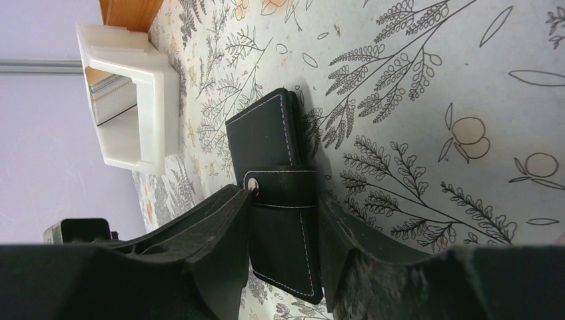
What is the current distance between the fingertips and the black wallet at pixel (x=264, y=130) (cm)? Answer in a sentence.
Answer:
It's 3.8 cm.
